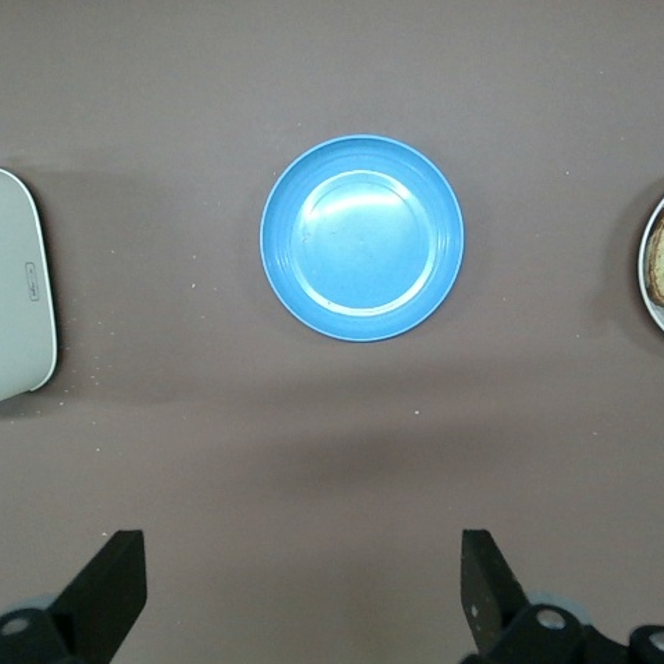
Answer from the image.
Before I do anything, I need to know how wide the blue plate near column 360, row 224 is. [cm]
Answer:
19.9 centimetres
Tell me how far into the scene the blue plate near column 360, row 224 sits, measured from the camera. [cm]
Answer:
53.8 centimetres
